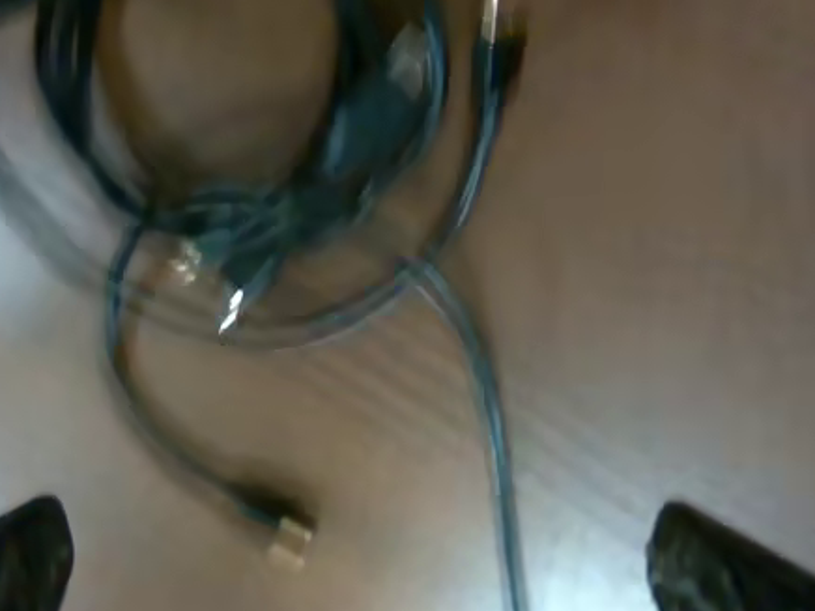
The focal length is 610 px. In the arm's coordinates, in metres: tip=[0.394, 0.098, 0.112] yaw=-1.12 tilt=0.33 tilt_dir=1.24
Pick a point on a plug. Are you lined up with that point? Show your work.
Plug: pixel (281, 535)
Spot straight below the gripper: (445, 352)
Offset right in the image ~ -0.064 m
Offset up in the image ~ -0.084 m
Image right, in the arm's axes = (cos(yaw), sin(yaw)) = (cos(-1.12), sin(-1.12)) = (0.436, -0.900)
Image up, in the arm's axes = (-sin(yaw), cos(yaw)) = (0.900, 0.436)
Move = offset right * image right + offset up * image up = -0.064 * (0.436, -0.900) + (-0.084) * (0.900, 0.436) = (-0.104, 0.021) m
New position = tip + move = (0.394, 0.098) + (-0.104, 0.021) = (0.290, 0.119) m
Distance to move = sqrt((-0.104)**2 + 0.021**2) = 0.106 m
Lined up (within 0.02 m)? 0.106 >= 0.02, so no
